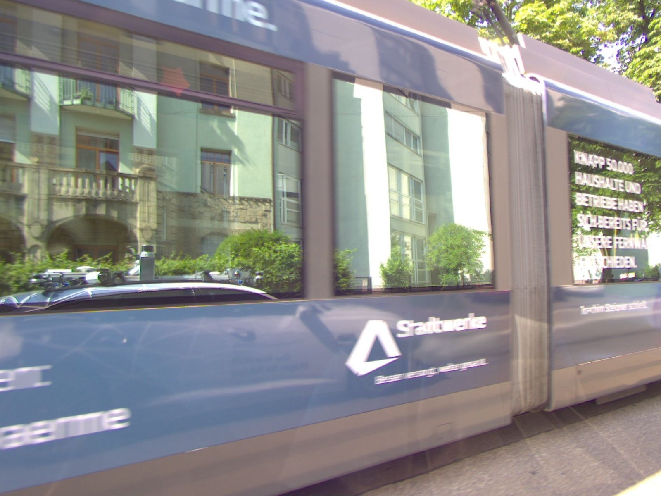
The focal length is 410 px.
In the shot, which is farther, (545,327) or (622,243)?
(622,243)

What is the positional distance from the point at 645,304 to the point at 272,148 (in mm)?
4189

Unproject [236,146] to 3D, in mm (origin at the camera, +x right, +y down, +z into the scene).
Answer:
(-997, -1037, 4345)

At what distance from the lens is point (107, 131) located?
3.78m

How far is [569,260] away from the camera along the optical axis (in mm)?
3426

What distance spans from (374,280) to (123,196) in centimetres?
259

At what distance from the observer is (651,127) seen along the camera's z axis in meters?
4.28

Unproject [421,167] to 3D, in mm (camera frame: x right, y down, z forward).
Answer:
(635, -540, 2837)

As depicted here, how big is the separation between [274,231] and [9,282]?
3249 millimetres

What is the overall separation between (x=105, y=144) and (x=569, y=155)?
4.22m

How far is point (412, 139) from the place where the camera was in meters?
2.71

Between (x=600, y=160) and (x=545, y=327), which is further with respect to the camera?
(x=600, y=160)

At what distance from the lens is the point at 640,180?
13.8ft

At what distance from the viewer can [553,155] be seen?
133 inches

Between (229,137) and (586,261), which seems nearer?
(586,261)

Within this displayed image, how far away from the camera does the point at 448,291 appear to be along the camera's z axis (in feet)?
8.96

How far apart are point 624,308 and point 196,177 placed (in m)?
4.44

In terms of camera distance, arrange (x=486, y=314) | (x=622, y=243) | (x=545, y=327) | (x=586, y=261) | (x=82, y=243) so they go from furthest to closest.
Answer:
(x=622, y=243) > (x=586, y=261) > (x=545, y=327) > (x=486, y=314) > (x=82, y=243)

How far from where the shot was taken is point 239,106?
2.16m

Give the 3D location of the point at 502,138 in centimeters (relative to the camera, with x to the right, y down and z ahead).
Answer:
(127, -77, 299)

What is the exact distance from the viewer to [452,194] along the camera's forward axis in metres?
3.09

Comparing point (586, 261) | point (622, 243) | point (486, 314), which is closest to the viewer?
point (486, 314)

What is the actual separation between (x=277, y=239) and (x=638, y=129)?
4.01 meters
